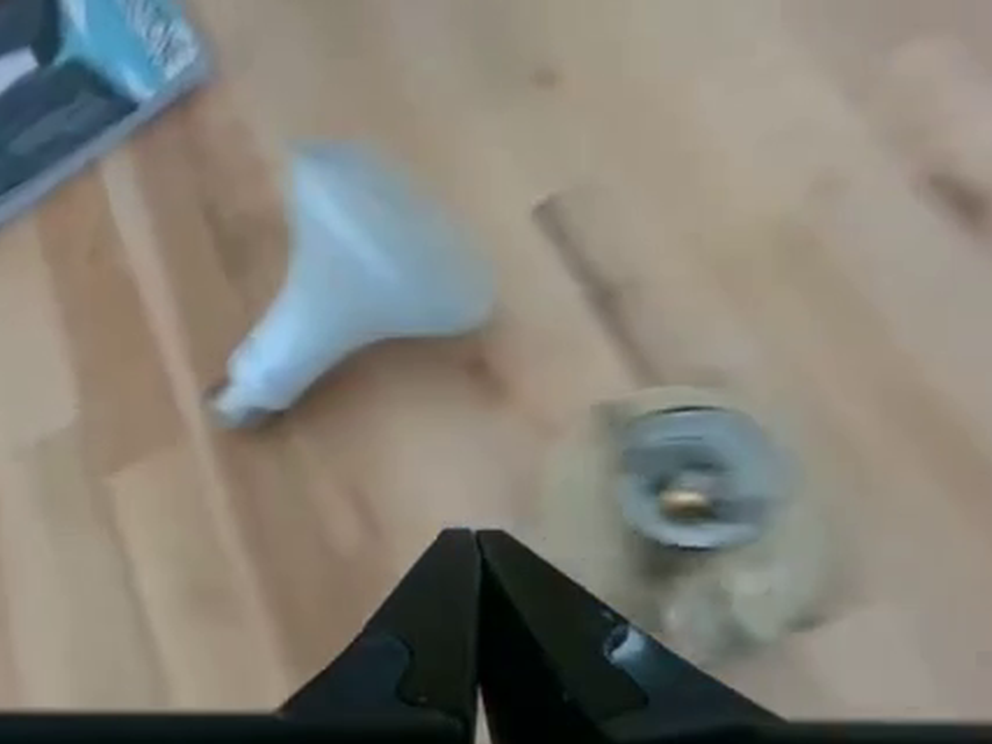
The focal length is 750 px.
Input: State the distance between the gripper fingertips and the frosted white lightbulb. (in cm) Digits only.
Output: 16.7
